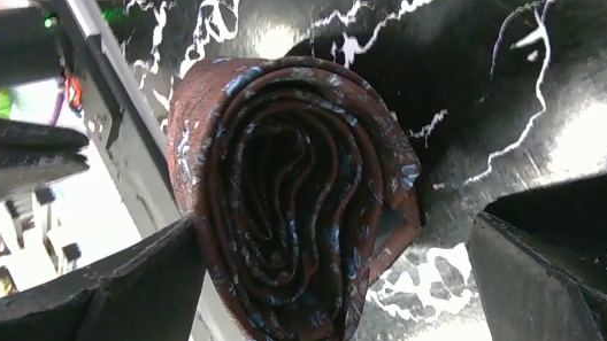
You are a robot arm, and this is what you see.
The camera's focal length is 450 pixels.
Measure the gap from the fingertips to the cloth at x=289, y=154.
27 millimetres
